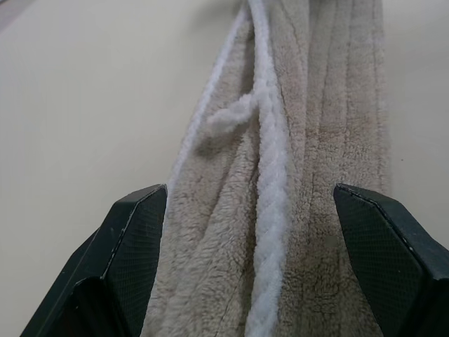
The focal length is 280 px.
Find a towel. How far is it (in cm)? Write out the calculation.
Location: (289, 122)
Edges: (173, 168), (389, 168)
Size in the image = 389 - 173 = 216 px
Real size ≈ 9.1 cm
Depth = focal length · real size / size in the image = 280 · 9.1 / 216 = 11.8 cm
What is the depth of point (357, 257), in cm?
7.9
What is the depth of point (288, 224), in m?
0.094
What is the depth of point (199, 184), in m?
0.112
